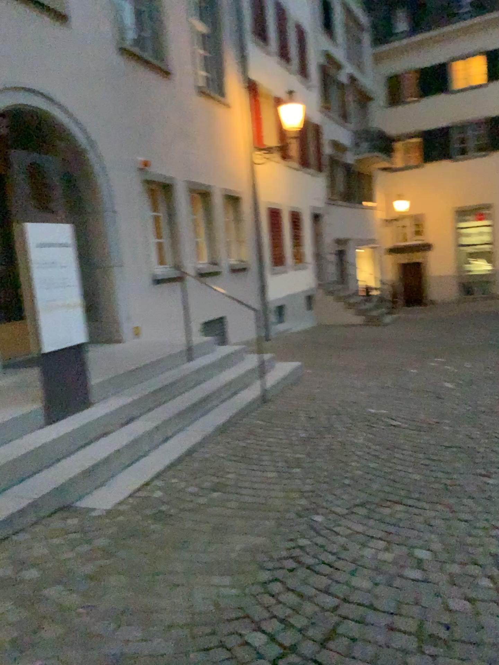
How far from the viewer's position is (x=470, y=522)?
122 inches

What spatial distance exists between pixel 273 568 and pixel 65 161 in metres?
3.47

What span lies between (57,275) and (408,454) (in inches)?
118

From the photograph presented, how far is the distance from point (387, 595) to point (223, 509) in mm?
1200

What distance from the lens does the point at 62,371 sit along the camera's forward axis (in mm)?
4227

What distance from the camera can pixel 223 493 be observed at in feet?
11.7

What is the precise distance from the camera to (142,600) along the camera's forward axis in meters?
2.40

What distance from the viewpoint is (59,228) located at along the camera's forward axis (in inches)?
169

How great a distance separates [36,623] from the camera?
2.22m

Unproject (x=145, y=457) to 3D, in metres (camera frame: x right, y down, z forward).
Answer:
(-0.77, 0.99, 4.15)

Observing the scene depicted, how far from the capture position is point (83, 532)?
10.0 ft

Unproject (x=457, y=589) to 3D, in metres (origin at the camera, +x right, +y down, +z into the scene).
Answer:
(0.92, 1.17, 2.44)

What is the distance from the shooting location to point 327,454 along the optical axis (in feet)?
14.0

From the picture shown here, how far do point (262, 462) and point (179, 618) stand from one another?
1907 mm

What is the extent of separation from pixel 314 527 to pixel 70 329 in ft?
7.73

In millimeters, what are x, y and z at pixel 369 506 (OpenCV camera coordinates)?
(725, 1090, 3324)

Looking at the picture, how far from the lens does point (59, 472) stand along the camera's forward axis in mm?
3574

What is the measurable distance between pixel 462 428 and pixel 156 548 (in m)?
2.98
